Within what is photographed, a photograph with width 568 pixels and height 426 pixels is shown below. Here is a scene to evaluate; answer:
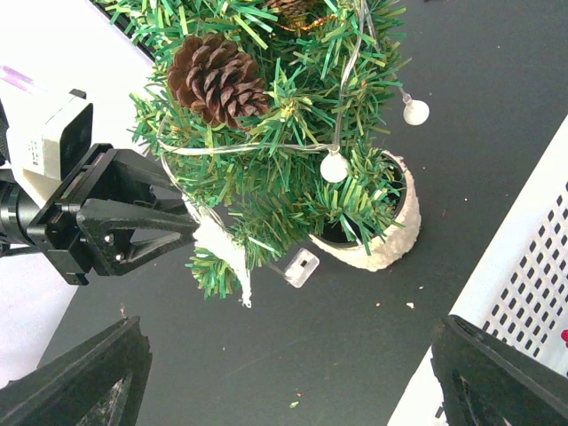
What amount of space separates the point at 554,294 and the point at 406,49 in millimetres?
359

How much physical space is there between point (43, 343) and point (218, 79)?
730 millimetres

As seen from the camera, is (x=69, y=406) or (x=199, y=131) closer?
(x=69, y=406)

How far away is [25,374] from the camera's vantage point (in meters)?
0.633

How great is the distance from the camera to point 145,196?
0.934 ft

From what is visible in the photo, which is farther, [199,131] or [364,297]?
[364,297]

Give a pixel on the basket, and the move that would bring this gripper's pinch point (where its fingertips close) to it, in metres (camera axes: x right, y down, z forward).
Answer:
(524, 302), offset (0.139, 0.018, 0.105)

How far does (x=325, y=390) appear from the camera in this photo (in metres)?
0.306

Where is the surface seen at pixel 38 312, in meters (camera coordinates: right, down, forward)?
(-0.456, 0.186, 0.647)

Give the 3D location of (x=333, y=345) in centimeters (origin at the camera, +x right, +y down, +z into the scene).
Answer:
(4.9, 12.2, 32.1)

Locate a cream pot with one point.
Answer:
(390,240)

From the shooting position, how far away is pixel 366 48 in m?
0.152

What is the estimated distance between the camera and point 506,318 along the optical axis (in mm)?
196

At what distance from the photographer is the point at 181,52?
144 millimetres

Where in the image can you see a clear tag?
[302,266]

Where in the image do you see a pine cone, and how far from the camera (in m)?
(216, 78), 0.143 m

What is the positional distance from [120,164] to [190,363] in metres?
0.257

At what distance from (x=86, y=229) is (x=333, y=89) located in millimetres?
177

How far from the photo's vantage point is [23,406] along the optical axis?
5.4 cm

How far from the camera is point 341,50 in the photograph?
0.151 meters

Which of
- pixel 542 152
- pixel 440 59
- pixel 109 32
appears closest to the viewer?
pixel 542 152
